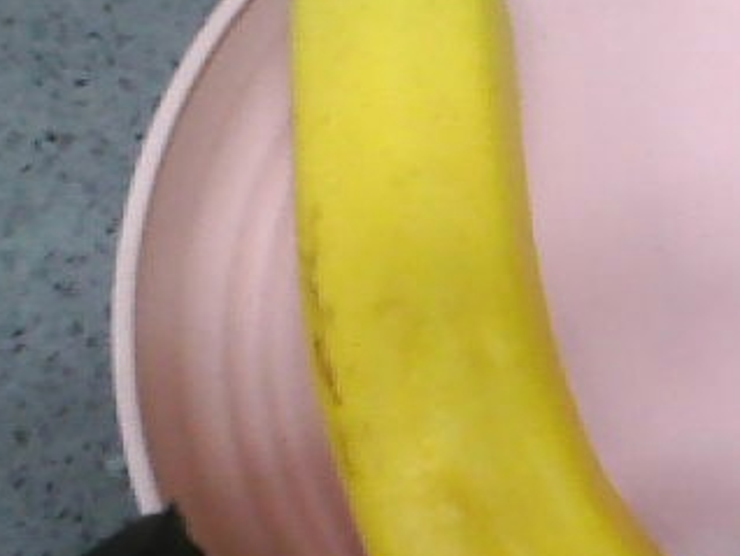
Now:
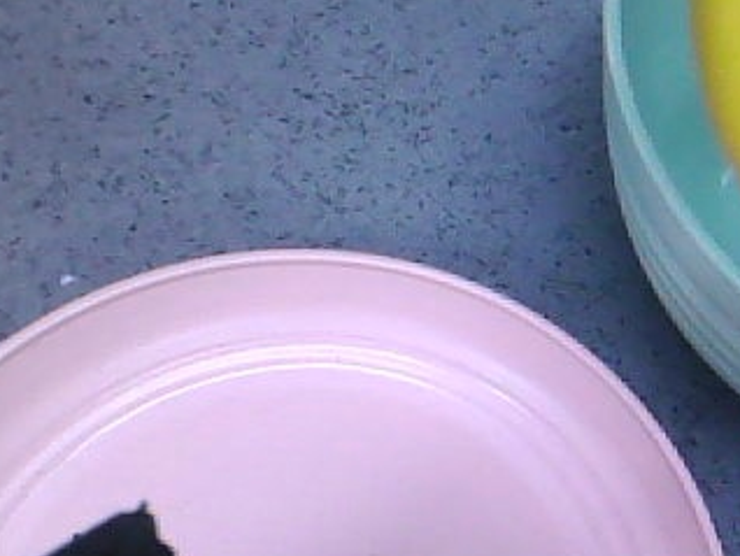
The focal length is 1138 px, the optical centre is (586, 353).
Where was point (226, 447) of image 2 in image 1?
[719, 134]
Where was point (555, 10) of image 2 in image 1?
out of view
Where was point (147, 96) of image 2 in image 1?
out of view
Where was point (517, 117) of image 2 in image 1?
out of view
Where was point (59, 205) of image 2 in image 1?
out of view
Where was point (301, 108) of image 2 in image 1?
out of view
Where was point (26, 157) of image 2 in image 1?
out of view
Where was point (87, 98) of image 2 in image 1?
out of view
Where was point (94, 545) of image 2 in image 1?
on the gripper
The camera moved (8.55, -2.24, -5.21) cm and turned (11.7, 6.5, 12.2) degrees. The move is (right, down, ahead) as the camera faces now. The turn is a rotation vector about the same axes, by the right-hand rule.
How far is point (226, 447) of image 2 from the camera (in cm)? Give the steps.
Match in image 1: (719, 134)
Lens distortion: small
Without the rotation = (719, 134) rotated by (-11.7, -6.5, -12.2) degrees = (565, 359)
Parallax in x = 565 − 226 = 339 px
Pixels from centre = 565 − 586 = -21 px
Depth = (focal length × move right − pixels from centre × move ahead) / parallax = (1138 × 8.55 − (-21) × (-5.21)) / 339 = (9729.9 − 109.41) / 339 = 9620.49 / 339 = 28.4 cm
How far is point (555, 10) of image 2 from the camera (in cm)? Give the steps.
Match in image 1: out of view, so can't triangulate
Estimated depth ≈ 37.7 cm
